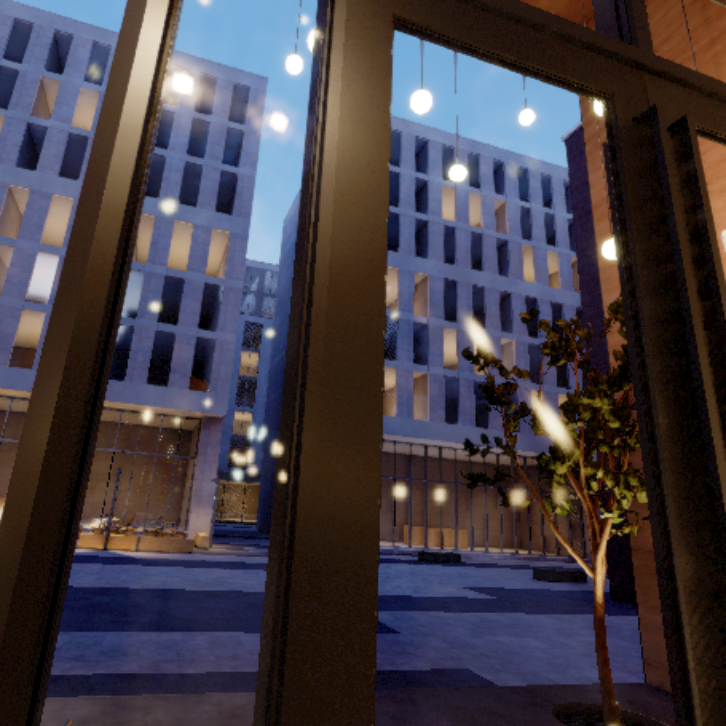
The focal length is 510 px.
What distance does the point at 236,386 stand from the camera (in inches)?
1988

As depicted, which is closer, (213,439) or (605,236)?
(605,236)

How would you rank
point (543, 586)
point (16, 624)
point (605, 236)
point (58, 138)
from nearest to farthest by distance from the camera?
point (16, 624)
point (605, 236)
point (543, 586)
point (58, 138)

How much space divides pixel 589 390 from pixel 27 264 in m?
25.6

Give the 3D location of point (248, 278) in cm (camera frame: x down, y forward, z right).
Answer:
(-1001, 5850, -1374)

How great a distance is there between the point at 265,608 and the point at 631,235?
184cm

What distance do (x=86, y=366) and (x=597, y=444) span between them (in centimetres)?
522

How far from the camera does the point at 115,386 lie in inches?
903

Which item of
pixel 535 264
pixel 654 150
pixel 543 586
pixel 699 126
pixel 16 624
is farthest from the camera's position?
pixel 535 264

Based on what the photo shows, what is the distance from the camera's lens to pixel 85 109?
89.2 feet

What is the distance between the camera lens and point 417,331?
32010 mm

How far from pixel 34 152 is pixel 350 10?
3194 centimetres

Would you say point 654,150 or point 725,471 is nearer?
point 725,471

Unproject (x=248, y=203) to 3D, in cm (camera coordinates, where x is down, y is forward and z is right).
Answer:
(-903, 2787, -658)

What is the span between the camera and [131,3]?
142 cm

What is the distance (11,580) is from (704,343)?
6.99 ft

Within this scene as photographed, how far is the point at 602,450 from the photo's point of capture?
17.5ft

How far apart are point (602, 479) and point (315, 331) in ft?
17.1

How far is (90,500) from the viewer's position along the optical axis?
28230mm

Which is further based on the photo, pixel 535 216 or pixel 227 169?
pixel 535 216

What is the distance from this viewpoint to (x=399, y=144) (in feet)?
114

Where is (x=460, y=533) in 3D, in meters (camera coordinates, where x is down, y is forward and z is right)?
(10.86, 34.16, 5.99)

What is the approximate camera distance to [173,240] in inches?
1106
